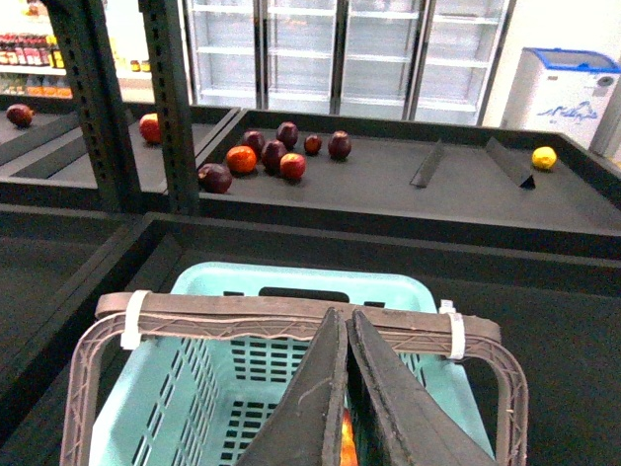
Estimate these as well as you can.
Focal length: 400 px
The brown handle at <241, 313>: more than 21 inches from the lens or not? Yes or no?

No

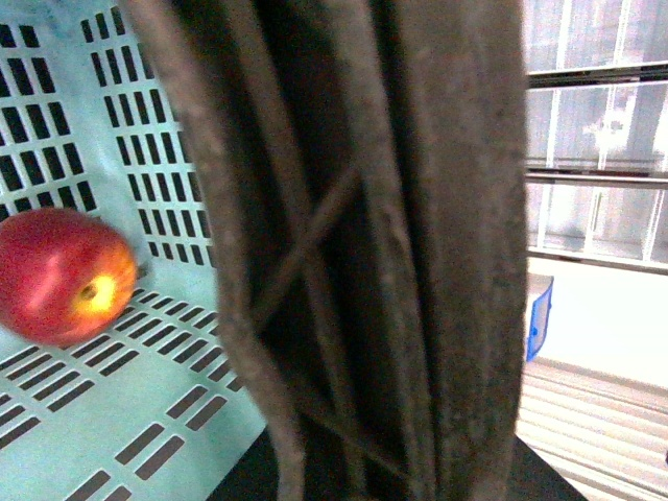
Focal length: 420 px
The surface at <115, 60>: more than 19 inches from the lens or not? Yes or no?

No

